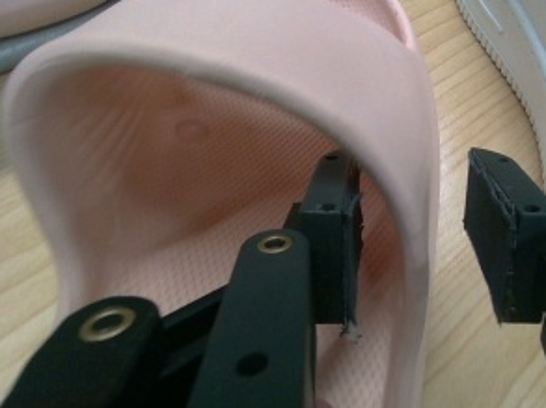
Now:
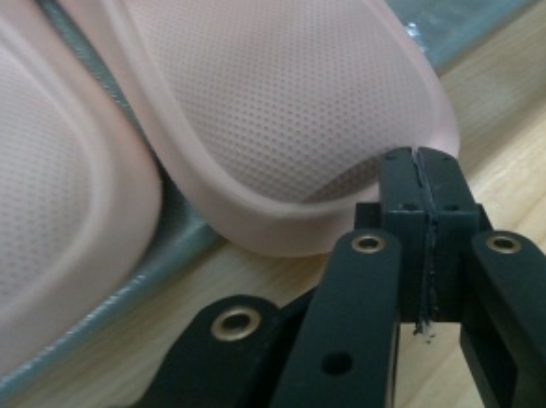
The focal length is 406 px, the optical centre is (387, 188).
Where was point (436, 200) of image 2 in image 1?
moved
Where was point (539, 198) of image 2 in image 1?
[413, 17]
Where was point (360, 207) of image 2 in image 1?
on the gripper
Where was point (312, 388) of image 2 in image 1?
on the gripper
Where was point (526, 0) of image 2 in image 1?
out of view
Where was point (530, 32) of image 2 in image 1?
out of view
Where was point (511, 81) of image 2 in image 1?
out of view
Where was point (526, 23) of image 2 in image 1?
out of view
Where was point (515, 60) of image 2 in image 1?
out of view
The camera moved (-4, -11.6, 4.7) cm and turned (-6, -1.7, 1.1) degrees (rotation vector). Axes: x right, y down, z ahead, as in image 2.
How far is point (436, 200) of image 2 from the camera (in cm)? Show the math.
Same point in image 1: it moved, so can't triangulate
Depth ≈ 8.5 cm
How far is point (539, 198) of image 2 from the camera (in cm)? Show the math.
Same point in image 1: (413, 17)
Lens distortion: small
Corrected for the turn = (413, 17) rotated by (6, 1.7, -1.1) degrees = (423, -37)
Disparity in y = -37 − 198 = -235 px
Pixels from centre = -37 − 188 = -225 px
Depth = (focal length × move down − pixels from centre × move ahead) / disparity = (406 × (-11.6) − (-225) × 4.7) / (-235) = (-4709.6 − (-1057.5)) / (-235) = -3652.1 / (-235) = 15.5 cm
